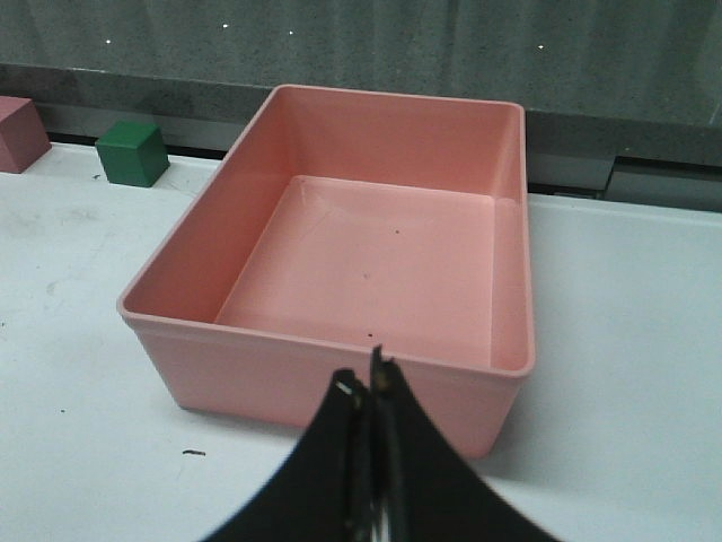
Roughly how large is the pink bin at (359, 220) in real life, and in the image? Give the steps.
Real size: about 23.7 cm
Endpoints: (156, 252), (529, 282)
Size in pixels = sqrt((529 - 156)^2 + (282 - 252)^2) = 374 px
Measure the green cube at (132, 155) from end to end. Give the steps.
Real size: about 7.5 cm
Endpoints: (121, 120), (143, 187)
Size in pixels = sqrt((143 - 121)^2 + (187 - 120)^2) = 71 px
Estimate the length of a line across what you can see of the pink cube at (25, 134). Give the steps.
Real size: about 7.6 cm
Endpoints: (25, 98), (25, 168)
Size in pixels = 168 - 98 = 70 px
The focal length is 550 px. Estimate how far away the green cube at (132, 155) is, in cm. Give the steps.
Depth = focal length * real size / size in pixels = 550 * 7.5 / 71 = 58.1 cm
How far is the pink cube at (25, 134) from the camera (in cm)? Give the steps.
Depth = focal length * real size / size in pixels = 550 * 7.6 / 70 = 59.7 cm
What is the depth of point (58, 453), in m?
0.367
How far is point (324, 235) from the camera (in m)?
0.526
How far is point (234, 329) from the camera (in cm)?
31.3
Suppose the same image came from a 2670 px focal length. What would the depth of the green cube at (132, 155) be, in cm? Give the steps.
Depth = focal length * real size / size in pixels = 2670 * 7.5 / 71 = 282.0 cm
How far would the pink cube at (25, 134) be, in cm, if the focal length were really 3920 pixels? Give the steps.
Depth = focal length * real size / size in pixels = 3920 * 7.6 / 70 = 425.6 cm
